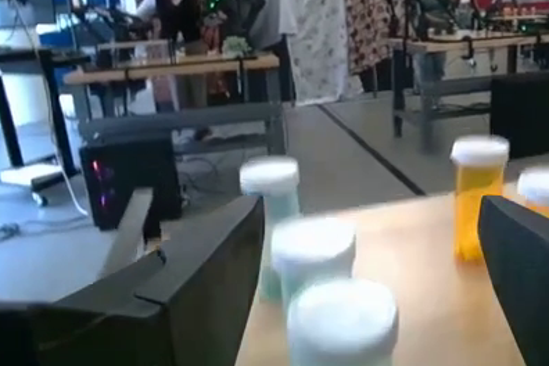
the green bottle at pixel 340,327 lateral offset from jaws - 10 mm left.
